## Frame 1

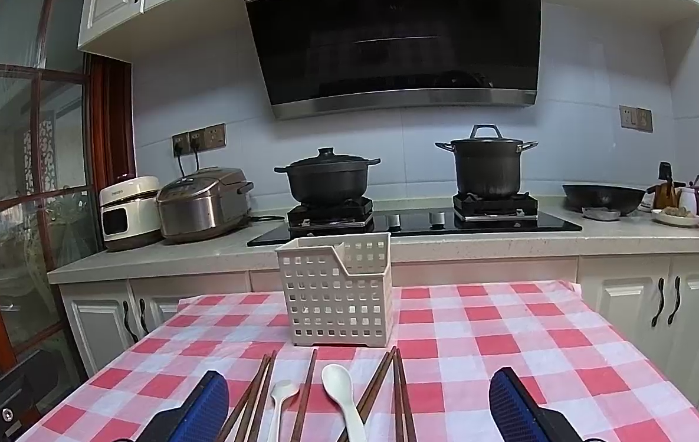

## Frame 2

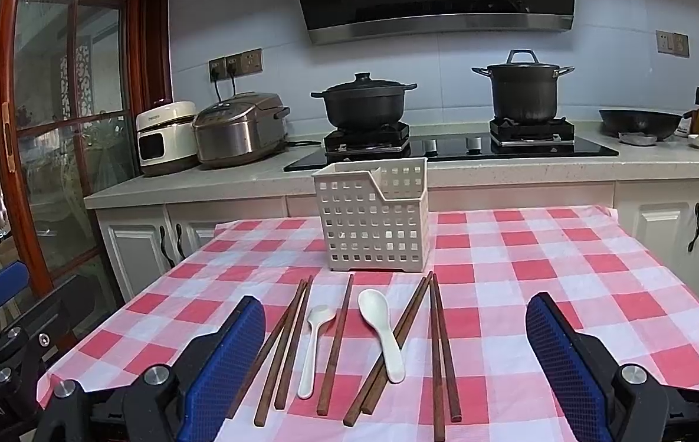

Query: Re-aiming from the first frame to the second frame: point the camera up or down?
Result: down
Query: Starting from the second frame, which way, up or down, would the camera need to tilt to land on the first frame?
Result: up
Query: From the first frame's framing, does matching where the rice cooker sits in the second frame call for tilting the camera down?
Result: yes
